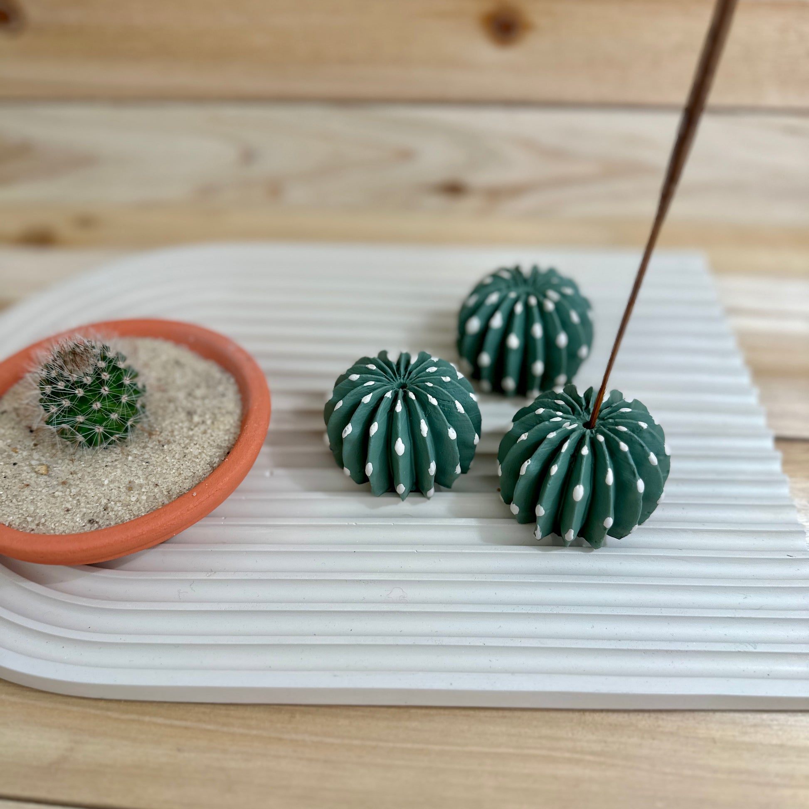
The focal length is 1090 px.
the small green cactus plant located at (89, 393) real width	2.9 cm
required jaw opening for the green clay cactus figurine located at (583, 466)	4.2 cm
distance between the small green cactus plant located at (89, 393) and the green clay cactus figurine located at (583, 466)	12.4 cm
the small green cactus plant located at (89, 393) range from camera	27.5 cm
